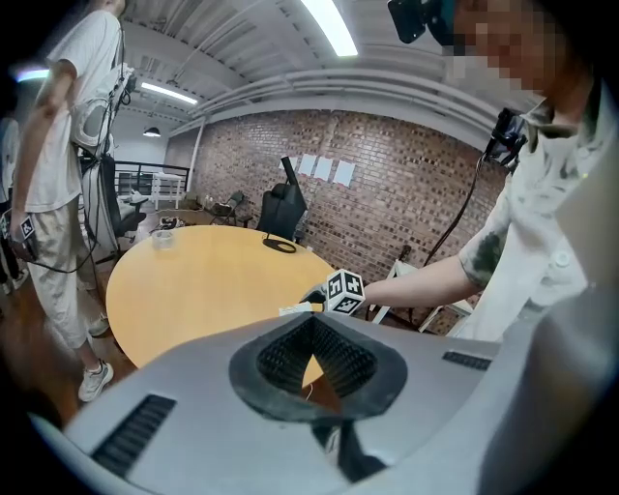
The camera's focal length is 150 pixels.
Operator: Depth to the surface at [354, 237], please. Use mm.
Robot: 1746
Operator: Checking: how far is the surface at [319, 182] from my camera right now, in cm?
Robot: 181.4
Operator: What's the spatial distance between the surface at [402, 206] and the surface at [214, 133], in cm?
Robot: 419.2
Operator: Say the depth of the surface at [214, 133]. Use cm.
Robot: 261.7
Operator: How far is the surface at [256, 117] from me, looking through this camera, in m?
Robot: 2.073
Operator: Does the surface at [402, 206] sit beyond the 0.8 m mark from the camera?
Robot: yes
